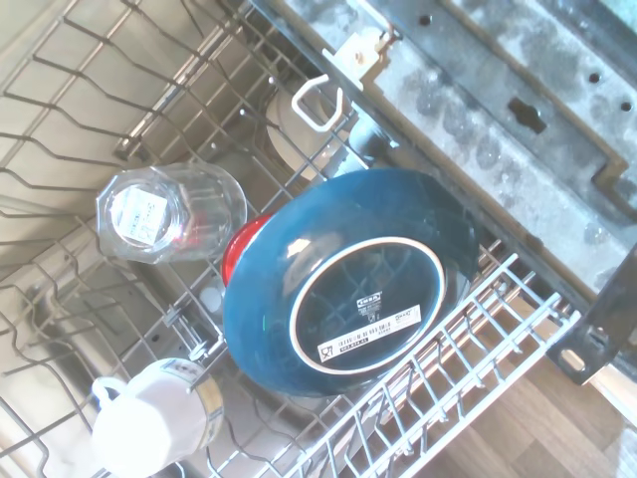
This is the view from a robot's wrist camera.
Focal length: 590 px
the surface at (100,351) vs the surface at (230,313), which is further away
the surface at (100,351)
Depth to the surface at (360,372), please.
~46.5 cm
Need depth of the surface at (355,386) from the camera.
~47.6 cm
